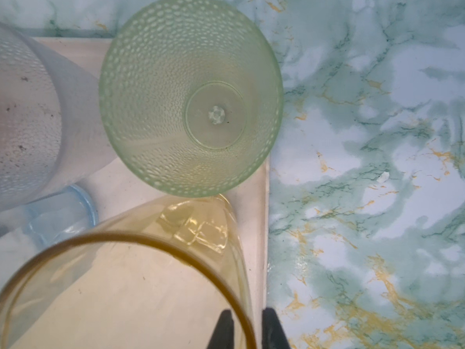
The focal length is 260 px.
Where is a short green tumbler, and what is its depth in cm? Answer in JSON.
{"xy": [221, 110], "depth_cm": 11.0}
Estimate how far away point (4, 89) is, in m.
0.11
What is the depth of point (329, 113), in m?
0.21
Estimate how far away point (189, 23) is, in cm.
10.5
